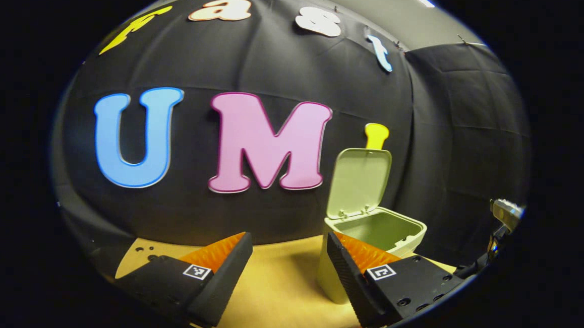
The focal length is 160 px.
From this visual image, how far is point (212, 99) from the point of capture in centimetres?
34.8

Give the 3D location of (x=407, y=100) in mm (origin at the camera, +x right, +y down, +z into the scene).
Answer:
(648, -399, 663)

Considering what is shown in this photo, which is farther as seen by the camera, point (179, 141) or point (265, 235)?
point (265, 235)

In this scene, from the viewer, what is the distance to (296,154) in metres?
0.469

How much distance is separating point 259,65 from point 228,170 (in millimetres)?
349

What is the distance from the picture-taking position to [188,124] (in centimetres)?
33.9

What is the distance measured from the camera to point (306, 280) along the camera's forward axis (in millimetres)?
383

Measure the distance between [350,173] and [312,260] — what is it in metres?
0.402

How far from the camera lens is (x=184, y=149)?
0.349 m

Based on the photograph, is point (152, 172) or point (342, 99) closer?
point (152, 172)

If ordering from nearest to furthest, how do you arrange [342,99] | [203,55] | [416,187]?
[203,55], [342,99], [416,187]

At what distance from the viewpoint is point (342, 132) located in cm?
51.3

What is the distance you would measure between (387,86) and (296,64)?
476 mm

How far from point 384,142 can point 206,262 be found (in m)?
0.719

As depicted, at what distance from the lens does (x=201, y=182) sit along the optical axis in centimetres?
38.7

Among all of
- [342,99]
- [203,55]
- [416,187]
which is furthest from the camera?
[416,187]

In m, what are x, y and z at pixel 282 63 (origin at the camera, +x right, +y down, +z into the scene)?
(-0.028, -0.346, 0.399)

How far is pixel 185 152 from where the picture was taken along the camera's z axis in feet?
1.154

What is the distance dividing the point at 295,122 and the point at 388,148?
454mm

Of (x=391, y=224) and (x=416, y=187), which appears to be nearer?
(x=391, y=224)

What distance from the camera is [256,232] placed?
1.662 feet

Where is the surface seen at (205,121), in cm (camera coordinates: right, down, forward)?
(-22.0, -12.2, 35.6)

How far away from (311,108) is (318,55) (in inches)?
9.66
